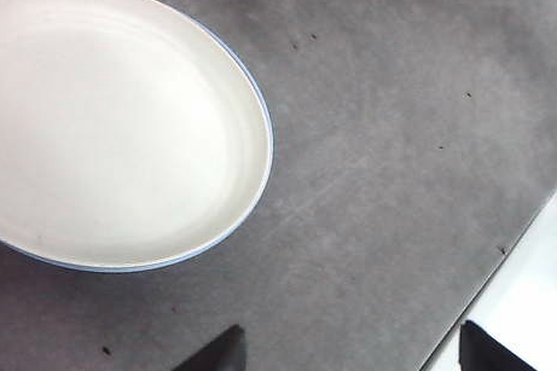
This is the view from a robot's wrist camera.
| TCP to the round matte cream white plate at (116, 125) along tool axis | 244 mm |
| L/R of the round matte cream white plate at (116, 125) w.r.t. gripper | Left |
